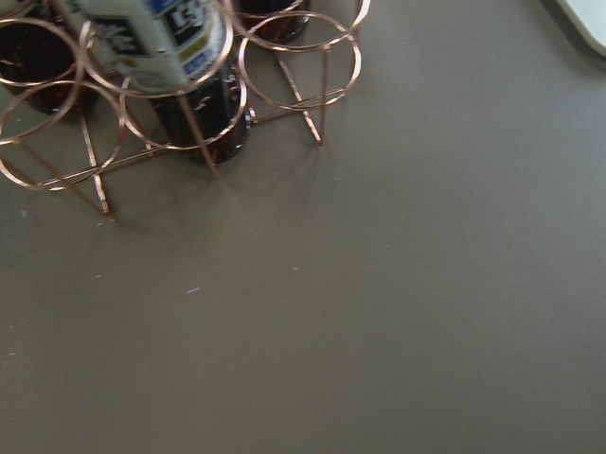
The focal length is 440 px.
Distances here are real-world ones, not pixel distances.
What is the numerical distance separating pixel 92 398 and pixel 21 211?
157 mm

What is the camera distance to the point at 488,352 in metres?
0.31

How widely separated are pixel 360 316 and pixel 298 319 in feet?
0.15

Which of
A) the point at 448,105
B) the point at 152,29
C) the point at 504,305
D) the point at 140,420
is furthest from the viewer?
the point at 448,105

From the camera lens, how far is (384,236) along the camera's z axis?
1.108 ft

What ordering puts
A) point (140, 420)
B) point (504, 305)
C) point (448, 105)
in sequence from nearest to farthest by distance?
point (140, 420), point (504, 305), point (448, 105)

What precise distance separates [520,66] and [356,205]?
202 mm

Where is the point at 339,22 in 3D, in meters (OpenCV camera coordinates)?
(0.033, -0.190, 0.404)

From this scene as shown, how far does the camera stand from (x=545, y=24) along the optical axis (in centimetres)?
40.7

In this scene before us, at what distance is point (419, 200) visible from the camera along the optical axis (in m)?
0.35

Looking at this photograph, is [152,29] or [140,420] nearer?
[152,29]

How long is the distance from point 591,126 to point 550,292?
15.5 centimetres

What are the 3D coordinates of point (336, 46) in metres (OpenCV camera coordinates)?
(0.030, -0.164, 0.395)

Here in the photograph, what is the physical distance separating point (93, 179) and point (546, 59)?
40.5 centimetres

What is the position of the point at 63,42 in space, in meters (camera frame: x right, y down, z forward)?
(-0.168, -0.132, 0.308)

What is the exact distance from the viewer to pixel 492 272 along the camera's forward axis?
32.9 cm

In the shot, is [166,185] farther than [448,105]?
No

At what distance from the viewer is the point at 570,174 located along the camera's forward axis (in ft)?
1.17

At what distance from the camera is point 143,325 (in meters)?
0.31

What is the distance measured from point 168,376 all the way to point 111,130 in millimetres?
206

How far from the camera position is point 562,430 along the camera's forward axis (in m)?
0.29

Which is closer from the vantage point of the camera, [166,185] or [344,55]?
[166,185]

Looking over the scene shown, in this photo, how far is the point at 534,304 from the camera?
322mm
